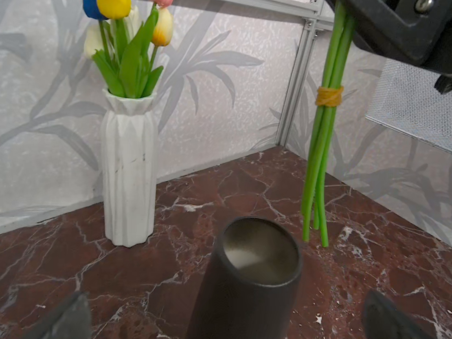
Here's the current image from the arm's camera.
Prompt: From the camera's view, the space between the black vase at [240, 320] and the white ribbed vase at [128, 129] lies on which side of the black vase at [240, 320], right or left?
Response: left

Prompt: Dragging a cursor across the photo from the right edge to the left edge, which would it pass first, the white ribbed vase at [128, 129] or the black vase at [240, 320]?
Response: the black vase

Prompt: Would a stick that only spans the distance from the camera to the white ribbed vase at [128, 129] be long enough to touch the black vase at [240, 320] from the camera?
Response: yes

